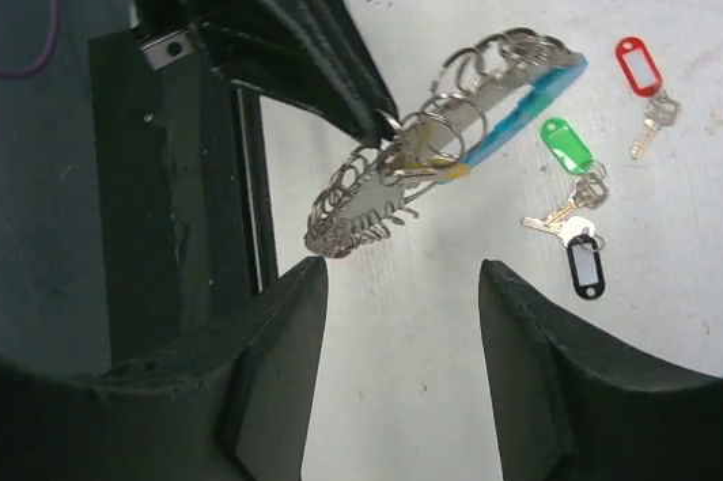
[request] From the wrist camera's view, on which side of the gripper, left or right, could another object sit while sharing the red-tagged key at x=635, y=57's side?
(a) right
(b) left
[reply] a
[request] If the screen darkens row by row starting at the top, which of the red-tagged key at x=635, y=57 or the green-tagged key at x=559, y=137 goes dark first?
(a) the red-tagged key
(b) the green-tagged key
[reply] a
